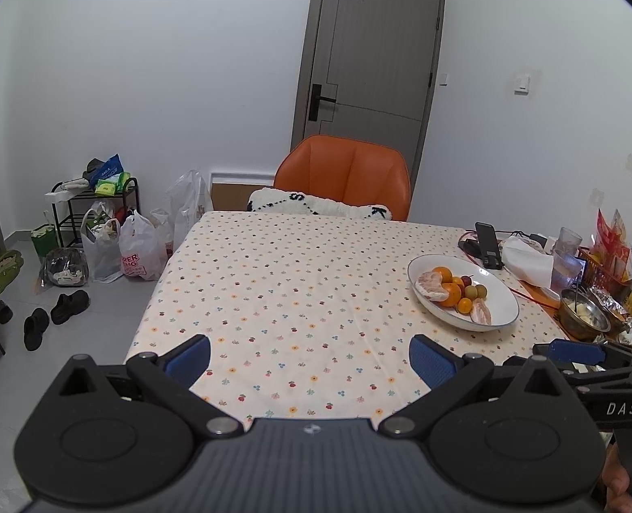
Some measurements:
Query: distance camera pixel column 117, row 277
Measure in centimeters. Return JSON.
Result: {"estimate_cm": 150.5}
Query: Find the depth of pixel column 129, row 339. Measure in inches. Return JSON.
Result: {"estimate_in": 46.3}
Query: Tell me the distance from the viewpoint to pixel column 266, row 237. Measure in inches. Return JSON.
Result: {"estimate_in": 23.4}
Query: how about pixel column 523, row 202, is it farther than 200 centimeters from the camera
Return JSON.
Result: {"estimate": false}
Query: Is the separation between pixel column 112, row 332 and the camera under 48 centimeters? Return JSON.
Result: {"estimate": false}
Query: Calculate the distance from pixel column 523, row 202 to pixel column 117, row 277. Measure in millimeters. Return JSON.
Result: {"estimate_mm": 2131}
